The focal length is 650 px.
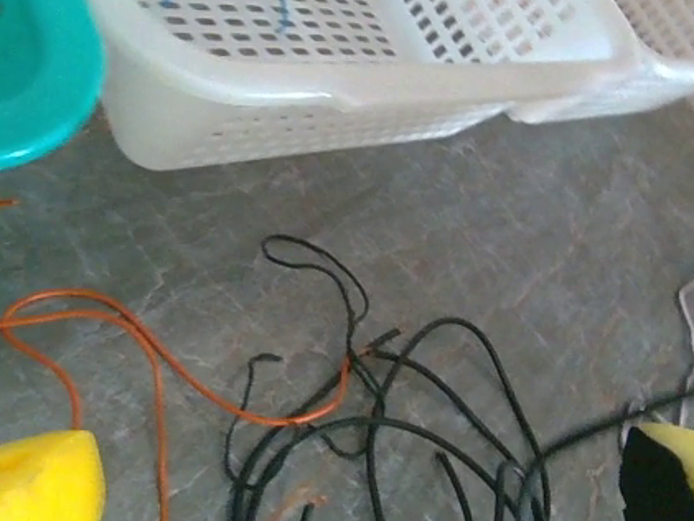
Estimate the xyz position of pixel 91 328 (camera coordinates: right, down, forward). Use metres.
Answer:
(-0.088, 0.023, 0.226)

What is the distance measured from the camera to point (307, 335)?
0.27m

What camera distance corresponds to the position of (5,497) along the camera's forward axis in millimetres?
74

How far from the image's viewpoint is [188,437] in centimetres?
22.7

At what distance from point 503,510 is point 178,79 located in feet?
0.73

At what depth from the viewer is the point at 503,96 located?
9.08 inches

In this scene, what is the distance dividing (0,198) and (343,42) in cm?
20.1

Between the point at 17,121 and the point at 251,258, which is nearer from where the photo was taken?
the point at 17,121

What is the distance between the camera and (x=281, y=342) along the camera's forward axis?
0.862 ft

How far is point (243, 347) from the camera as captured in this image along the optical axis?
0.25 metres

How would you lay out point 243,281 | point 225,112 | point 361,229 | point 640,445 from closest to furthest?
point 640,445 < point 225,112 < point 243,281 < point 361,229

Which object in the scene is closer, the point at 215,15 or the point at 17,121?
the point at 17,121

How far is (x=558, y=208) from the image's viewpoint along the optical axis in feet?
1.34

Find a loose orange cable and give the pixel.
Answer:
(51, 363)

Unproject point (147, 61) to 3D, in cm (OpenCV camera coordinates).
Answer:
(-4.9, -4.9, 15.6)

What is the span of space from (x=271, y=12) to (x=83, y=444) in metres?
0.29

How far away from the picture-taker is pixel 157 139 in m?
0.23

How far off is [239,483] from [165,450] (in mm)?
28
